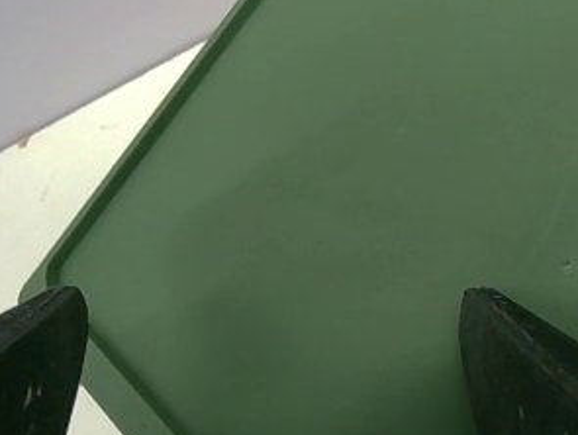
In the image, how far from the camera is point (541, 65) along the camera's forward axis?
15.4cm

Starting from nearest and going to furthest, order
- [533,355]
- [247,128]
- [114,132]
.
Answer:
[533,355]
[247,128]
[114,132]

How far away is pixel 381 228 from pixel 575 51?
0.173 ft

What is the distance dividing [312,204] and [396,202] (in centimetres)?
1.9

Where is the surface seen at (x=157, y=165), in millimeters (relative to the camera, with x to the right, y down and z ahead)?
(-32, -13, 187)

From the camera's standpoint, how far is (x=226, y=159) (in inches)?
7.07

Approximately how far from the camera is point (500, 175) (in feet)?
0.502

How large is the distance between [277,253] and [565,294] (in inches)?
2.40

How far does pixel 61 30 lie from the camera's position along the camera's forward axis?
0.421m

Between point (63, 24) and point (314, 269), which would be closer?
point (314, 269)

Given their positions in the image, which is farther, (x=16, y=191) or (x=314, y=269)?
(x=16, y=191)

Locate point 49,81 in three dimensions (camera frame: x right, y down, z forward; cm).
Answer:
(-14.2, -8.1, 45.8)

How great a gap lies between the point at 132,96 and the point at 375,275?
346 mm

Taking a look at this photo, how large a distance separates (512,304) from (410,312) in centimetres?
2.7

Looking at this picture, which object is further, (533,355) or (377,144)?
(377,144)

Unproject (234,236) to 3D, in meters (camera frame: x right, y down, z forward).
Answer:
(-0.012, 0.004, 0.175)

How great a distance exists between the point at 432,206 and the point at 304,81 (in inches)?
1.68

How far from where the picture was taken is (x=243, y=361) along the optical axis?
6.59 inches

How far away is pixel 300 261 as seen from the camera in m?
0.167

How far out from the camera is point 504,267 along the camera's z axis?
14.9cm

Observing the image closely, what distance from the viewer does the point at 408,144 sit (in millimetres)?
162

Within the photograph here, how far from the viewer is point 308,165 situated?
0.560 feet

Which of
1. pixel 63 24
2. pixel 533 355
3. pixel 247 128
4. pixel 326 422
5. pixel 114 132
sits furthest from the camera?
pixel 114 132
